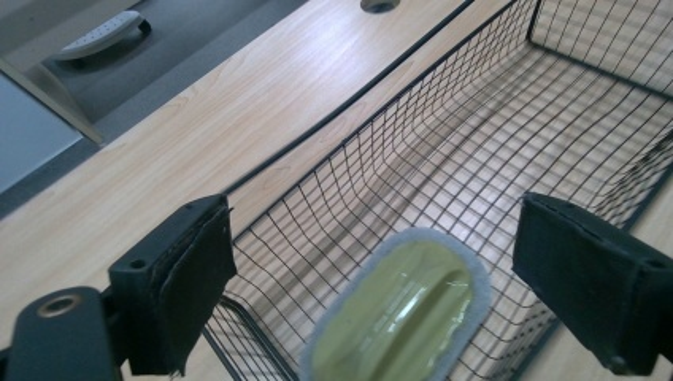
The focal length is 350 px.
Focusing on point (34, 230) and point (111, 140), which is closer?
point (34, 230)

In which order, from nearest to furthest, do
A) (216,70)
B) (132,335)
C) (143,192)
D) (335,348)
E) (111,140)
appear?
(132,335)
(335,348)
(143,192)
(216,70)
(111,140)

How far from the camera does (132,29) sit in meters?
1.533

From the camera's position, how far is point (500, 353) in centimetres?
21.6

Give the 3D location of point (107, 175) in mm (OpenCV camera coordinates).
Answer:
(-242, -16, 360)

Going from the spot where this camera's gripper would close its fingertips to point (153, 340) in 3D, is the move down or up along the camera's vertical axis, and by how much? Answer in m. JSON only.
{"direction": "down", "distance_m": 0.021}

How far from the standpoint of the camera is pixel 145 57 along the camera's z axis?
1486 millimetres

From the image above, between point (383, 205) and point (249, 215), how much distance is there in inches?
4.54

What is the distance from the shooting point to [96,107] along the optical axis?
138.9cm

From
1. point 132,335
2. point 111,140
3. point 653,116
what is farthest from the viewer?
point 111,140

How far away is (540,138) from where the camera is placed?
282 millimetres

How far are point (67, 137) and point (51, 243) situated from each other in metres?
1.221

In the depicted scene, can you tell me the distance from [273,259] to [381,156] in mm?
126

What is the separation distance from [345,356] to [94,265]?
0.832ft

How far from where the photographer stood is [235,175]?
1.069ft

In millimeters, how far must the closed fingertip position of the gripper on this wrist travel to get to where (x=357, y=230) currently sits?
159

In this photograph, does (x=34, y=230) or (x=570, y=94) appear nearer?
(x=570, y=94)

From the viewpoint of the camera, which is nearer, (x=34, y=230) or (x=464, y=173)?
(x=464, y=173)

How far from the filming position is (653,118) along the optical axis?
0.898 ft

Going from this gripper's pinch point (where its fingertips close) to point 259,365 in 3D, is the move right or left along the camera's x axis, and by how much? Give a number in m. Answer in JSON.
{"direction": "left", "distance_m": 0.062}

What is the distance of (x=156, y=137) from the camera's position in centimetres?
37.5

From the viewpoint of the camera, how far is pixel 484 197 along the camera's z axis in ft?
0.872

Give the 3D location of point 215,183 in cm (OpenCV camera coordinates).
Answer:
(-11.5, -0.7, 32.6)

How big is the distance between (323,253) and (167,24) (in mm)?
1739

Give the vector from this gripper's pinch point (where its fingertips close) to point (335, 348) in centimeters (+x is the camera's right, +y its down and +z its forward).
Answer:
(-1.0, 8.1, 7.8)

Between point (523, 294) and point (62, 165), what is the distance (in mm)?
1559

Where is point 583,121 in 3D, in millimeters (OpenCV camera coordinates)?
(204, -58, 283)
